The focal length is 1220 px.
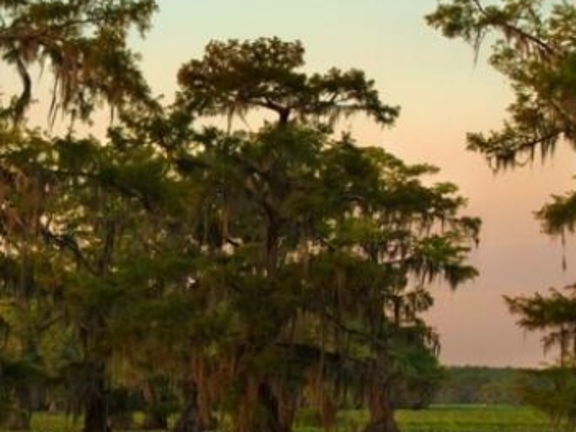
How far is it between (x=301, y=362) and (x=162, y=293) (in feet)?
12.8

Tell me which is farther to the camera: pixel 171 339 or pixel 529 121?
pixel 171 339

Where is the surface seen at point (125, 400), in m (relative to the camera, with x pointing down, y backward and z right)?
(7.10, -46.73, -6.27)

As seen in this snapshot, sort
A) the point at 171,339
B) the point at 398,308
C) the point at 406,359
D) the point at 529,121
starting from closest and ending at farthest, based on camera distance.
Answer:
the point at 529,121 → the point at 171,339 → the point at 398,308 → the point at 406,359

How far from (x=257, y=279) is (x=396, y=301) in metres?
9.33

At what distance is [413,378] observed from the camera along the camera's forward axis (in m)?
41.8

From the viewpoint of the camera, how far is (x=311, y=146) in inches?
1177

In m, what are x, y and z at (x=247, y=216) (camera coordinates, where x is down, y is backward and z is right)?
(0.02, -33.00, -1.09)

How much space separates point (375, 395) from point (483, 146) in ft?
31.5

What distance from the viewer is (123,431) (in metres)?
62.6

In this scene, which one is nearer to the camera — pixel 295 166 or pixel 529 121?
pixel 529 121

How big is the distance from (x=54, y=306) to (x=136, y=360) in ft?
9.78

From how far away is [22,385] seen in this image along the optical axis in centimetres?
4107

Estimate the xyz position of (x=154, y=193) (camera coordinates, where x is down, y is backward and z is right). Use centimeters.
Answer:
(-43, -2369, -260)

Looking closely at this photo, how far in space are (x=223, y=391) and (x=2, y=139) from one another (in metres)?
9.94

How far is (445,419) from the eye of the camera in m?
71.1

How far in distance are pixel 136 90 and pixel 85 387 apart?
21012 millimetres

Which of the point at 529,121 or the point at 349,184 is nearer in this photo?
the point at 529,121

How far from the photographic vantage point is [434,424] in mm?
62755

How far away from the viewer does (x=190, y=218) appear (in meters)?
30.8

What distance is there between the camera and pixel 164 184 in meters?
23.8

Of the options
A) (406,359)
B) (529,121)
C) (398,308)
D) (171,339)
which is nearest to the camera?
(529,121)

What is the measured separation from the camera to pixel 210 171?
98.0 feet
